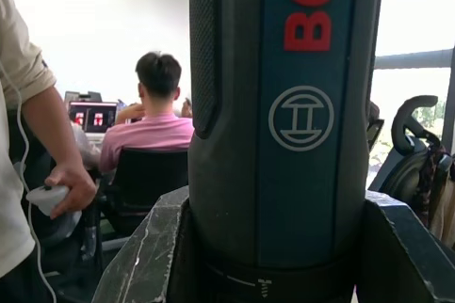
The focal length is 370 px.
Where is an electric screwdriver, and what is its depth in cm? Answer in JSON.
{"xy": [284, 1], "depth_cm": 5.9}
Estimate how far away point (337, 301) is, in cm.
7.9
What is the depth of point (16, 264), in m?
0.66
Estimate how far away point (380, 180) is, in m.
0.94
